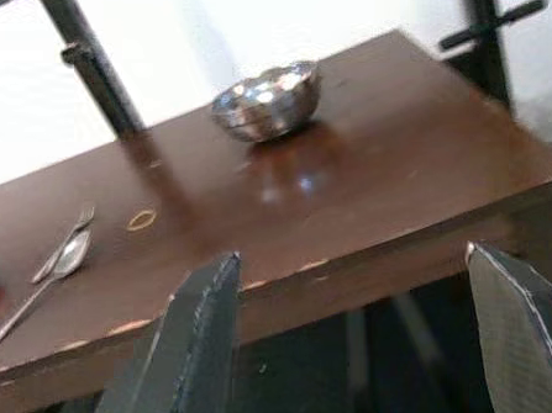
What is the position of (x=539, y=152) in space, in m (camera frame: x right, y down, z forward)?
(0.207, -0.043, 0.376)

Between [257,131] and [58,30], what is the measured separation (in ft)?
2.136

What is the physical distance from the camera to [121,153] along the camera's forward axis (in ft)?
2.782

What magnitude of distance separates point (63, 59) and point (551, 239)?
3.142ft

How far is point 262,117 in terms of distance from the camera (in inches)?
23.22

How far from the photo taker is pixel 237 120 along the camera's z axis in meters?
0.598

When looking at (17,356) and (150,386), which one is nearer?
(150,386)

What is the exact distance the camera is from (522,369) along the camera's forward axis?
80mm

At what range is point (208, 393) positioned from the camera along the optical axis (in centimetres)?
8.0

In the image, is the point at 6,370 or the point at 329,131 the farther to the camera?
the point at 329,131

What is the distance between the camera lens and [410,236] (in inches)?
14.41

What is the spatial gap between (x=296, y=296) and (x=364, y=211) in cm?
9.0

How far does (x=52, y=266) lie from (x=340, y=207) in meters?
0.332

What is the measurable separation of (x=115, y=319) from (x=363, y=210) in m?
0.226

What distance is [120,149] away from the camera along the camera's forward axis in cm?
87.3

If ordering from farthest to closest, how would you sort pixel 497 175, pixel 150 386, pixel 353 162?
pixel 353 162 → pixel 497 175 → pixel 150 386

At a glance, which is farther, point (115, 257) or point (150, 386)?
point (115, 257)

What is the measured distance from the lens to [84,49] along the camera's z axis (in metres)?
1.015

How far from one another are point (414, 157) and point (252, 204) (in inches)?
6.50

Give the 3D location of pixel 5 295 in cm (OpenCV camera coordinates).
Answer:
(-28.4, 9.4, 55.3)

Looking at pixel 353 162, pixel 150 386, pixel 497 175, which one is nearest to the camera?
pixel 150 386

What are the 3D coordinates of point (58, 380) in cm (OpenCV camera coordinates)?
(-18.5, 14.9, 44.6)

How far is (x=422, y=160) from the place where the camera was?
443 mm
